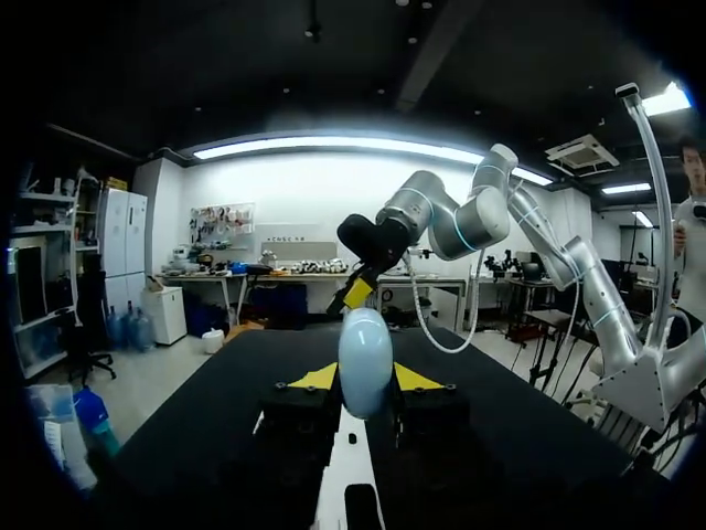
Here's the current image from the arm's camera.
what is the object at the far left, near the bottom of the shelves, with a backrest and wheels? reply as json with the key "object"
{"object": "office chair"}

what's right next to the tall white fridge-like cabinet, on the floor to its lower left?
big blue water bottles

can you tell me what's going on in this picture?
a gripper holds a smooth pale blue oval object over a black table in a lab, with another robot arm reaching in from the right and a person standing at the edge.

The point at (366, 362) or the surface at (204, 232): which one is nearer the camera?
point at (366, 362)

